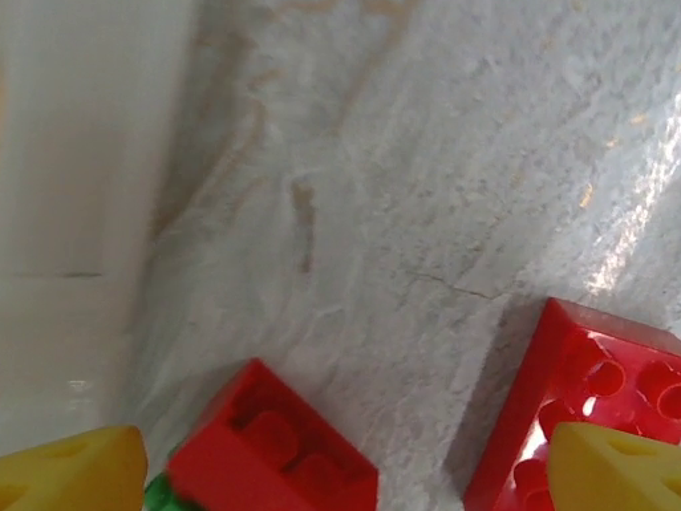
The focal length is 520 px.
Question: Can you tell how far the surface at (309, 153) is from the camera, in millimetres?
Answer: 124 millimetres

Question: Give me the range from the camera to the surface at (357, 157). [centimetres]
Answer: 12.3 centimetres

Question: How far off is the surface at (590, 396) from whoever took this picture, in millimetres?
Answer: 112 millimetres

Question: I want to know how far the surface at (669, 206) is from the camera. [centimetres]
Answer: 11.8 centimetres

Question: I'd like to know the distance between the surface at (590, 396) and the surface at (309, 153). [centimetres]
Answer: 8.3 centimetres

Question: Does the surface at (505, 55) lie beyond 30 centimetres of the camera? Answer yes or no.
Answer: no

